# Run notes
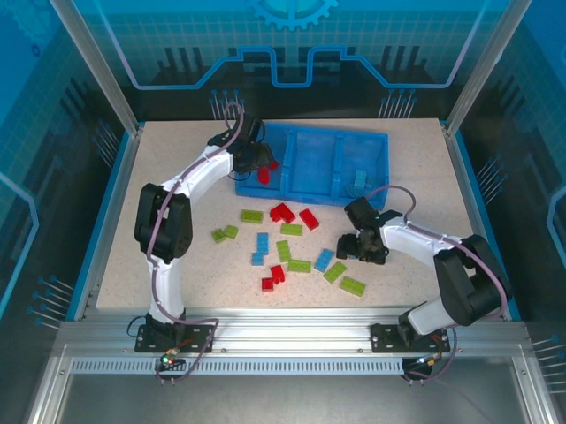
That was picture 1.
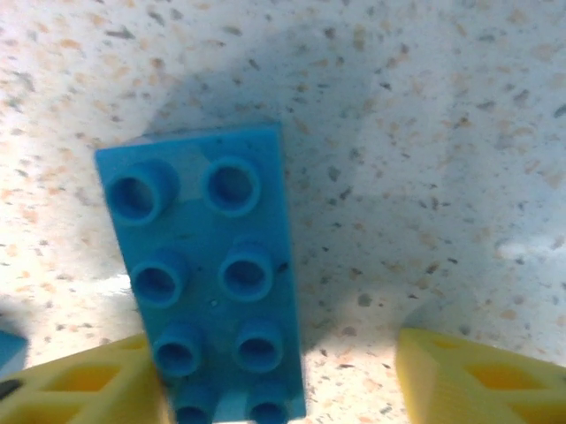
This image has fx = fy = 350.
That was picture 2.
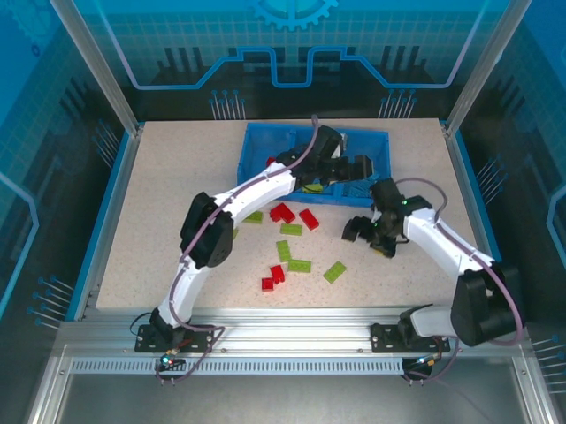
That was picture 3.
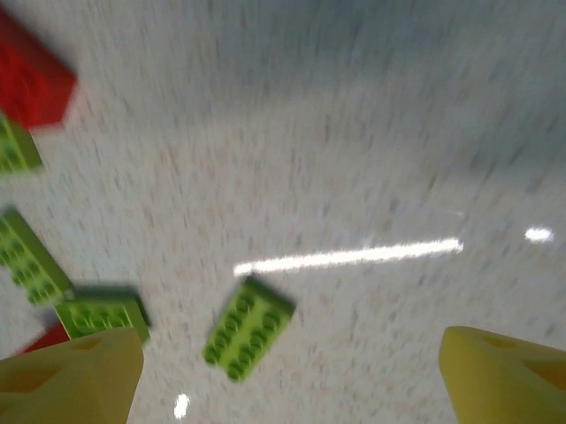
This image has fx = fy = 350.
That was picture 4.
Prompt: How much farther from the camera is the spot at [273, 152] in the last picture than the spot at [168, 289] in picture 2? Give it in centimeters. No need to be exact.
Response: 9 centimetres.

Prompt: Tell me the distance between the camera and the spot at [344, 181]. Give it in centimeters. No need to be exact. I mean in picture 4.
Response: 15 centimetres.

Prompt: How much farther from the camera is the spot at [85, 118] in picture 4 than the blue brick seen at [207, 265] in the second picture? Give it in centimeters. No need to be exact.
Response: 11 centimetres.

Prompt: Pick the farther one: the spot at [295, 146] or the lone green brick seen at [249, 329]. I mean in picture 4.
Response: The lone green brick seen at [249, 329].

